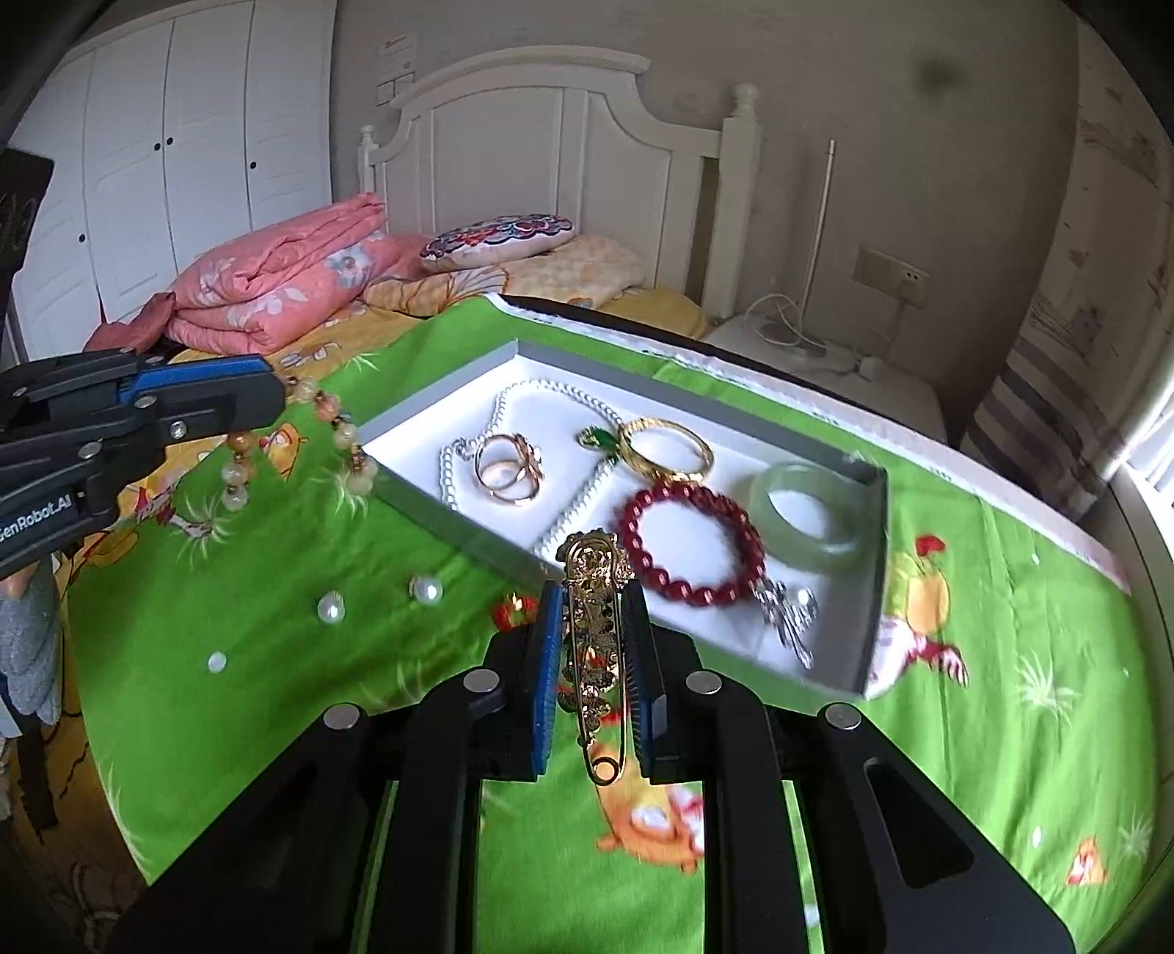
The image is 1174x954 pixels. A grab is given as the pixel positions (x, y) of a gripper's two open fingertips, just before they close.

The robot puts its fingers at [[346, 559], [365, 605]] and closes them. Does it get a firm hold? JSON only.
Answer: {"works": false, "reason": "misses"}

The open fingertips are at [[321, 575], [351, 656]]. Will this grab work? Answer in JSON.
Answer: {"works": true}

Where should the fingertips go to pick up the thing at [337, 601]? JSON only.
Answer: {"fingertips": [[325, 589], [344, 638]]}

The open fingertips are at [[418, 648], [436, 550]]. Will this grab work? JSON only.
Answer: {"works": false, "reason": "blocked"}

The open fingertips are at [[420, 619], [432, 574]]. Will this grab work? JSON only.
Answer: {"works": true}

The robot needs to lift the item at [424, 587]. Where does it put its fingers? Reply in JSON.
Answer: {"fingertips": [[421, 625], [431, 569]]}

